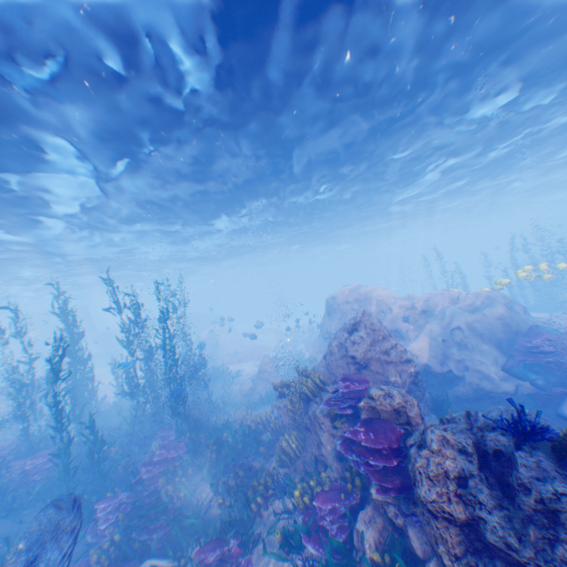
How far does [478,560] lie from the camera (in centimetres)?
360

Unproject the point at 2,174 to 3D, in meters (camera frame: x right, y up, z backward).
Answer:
(-11.16, 4.34, -11.25)

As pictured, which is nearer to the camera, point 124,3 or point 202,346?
point 124,3

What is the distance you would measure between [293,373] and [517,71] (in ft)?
67.8

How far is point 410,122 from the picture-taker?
13.5 metres

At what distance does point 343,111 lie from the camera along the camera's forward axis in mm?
11562

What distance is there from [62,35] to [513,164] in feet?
95.1

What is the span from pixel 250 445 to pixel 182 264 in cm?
3039

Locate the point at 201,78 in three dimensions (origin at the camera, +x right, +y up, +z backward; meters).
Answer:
(-2.48, 6.21, -8.59)

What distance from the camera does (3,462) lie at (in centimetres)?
1145

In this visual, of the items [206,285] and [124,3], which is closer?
[124,3]

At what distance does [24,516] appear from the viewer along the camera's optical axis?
9344mm

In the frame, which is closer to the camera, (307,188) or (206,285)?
(307,188)

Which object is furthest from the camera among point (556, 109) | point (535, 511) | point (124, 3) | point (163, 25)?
point (556, 109)

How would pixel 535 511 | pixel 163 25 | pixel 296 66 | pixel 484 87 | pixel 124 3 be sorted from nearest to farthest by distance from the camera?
pixel 535 511 → pixel 124 3 → pixel 163 25 → pixel 296 66 → pixel 484 87

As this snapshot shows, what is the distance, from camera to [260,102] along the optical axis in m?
10.1

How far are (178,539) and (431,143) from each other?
20.5 meters

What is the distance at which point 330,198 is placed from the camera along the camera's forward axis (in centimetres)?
2222

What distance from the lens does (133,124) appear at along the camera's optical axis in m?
9.95

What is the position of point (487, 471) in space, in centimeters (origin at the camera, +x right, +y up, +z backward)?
(276, -255, -384)

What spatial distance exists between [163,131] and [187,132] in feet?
2.83

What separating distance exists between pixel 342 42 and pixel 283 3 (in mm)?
2272

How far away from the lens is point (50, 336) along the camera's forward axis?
40406 millimetres
